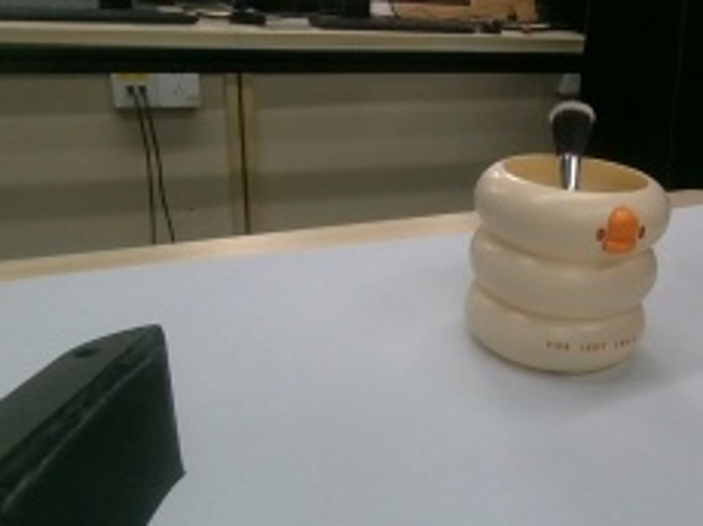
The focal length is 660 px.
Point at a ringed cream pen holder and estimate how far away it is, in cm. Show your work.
Position in the image: (563, 255)
Edge pixels: (471, 254), (656, 274)
Size in pixels = √((656 − 471)² + (274 − 254)²) = 186 px
Real size ≈ 9.7 cm
Distance = focal length × real size ÷ size in pixels = 660 × 9.7 ÷ 186 = 34.4 cm
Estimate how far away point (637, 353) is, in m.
0.378
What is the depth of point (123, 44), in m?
1.024
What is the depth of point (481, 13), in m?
2.118
